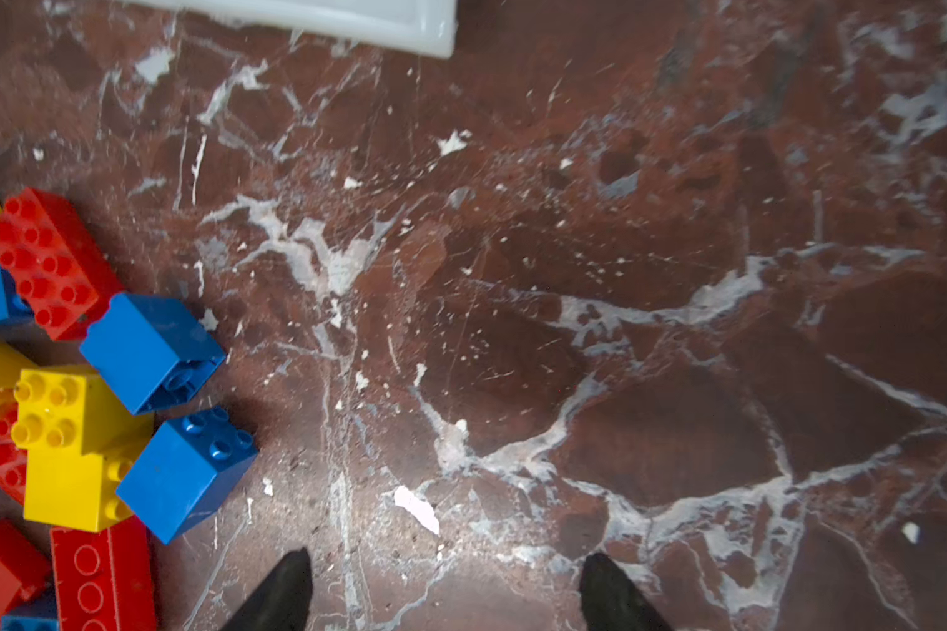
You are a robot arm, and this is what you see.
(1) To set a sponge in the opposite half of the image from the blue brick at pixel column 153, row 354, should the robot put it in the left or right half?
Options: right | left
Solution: right
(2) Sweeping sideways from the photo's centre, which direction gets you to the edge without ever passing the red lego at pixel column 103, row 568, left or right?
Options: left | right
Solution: right
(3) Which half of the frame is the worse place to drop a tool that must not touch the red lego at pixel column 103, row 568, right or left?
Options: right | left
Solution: left
